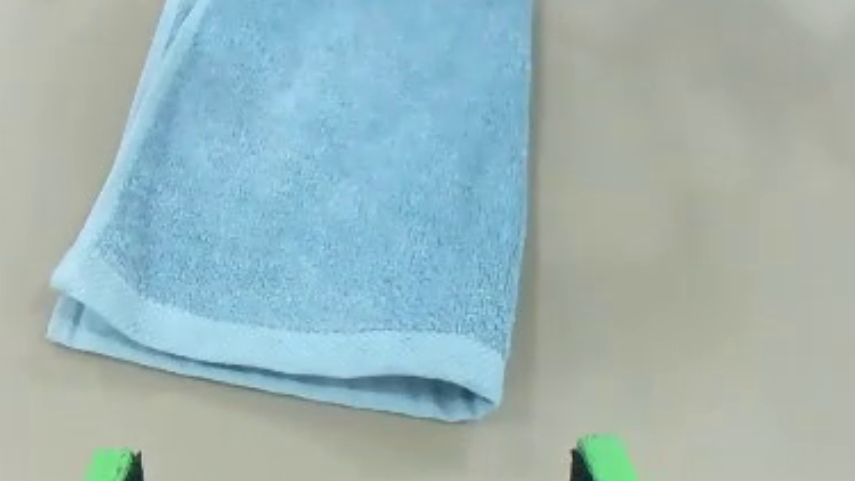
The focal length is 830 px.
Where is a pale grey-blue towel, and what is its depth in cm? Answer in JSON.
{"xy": [315, 117], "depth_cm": 35.4}
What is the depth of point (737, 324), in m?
0.321
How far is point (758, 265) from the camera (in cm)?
33.8
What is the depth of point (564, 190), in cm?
34.8
